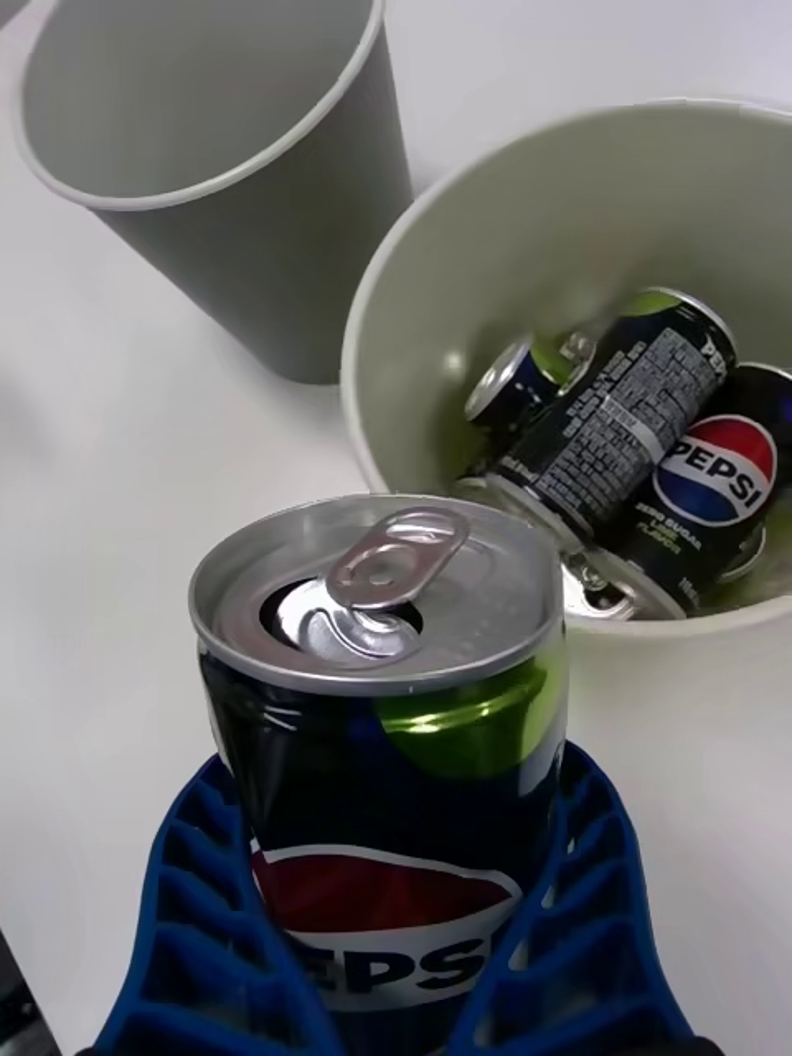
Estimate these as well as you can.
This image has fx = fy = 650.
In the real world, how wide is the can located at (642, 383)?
4.4 centimetres
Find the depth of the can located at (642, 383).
25.2 centimetres
